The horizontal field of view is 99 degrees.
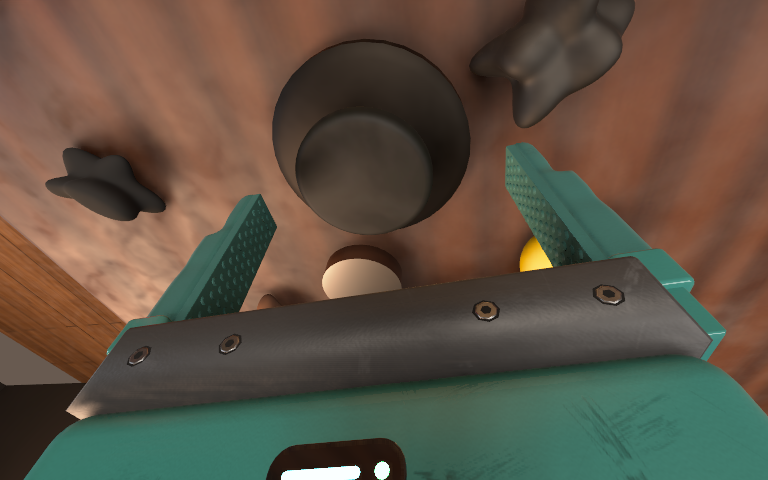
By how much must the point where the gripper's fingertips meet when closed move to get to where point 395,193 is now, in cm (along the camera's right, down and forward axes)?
(0.7, 0.0, 1.0)

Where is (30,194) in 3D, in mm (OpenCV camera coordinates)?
(-250, -32, 232)

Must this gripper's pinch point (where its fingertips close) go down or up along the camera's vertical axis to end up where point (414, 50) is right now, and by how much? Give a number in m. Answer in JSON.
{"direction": "up", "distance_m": 0.067}

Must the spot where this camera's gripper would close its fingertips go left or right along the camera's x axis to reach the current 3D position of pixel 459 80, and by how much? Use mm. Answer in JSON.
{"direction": "right", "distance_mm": 39}

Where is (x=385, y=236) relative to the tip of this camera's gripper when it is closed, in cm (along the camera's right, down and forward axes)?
(0.2, 2.1, 8.0)

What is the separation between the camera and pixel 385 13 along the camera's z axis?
0.483 ft

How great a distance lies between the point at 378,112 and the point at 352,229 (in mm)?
63

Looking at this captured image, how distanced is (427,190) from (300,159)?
0.062 meters

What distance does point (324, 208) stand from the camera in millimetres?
170

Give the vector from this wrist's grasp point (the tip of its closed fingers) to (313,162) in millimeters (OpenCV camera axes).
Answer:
(-32, -13, 3)

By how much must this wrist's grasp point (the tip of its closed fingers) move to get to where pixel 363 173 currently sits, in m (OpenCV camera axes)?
(-0.009, -0.008, 0.004)

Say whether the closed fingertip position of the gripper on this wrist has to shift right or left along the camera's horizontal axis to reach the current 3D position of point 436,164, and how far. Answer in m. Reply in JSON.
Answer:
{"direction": "right", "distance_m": 0.030}

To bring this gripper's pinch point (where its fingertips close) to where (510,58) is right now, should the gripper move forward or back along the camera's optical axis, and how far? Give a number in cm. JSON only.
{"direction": "back", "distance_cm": 2.1}

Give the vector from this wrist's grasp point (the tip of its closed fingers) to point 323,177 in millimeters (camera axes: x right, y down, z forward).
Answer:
(-28, -7, 7)

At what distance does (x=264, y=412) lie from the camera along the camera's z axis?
0.052m

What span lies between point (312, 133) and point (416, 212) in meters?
0.063

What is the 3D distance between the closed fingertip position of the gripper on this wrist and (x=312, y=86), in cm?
6.2

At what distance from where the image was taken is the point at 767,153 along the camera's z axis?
6.85 inches

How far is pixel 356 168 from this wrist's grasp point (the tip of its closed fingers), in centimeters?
1.6

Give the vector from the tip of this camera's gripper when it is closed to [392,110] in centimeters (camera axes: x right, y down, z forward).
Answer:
(0.5, -4.1, 1.2)
